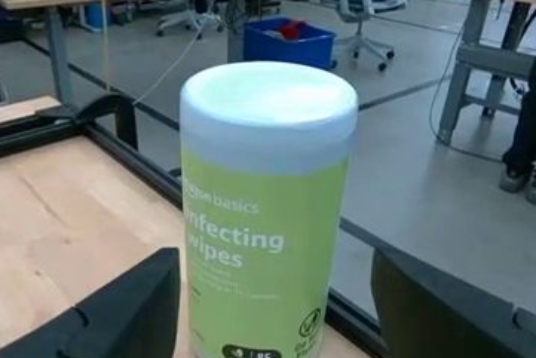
* **remaining gripper advance to the wipes can:** 0.15 m
